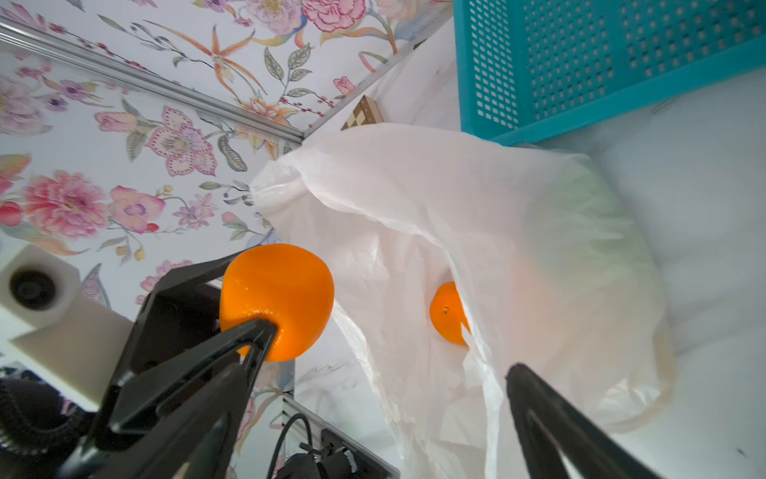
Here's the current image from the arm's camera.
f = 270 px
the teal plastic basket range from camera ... 35.2 centimetres
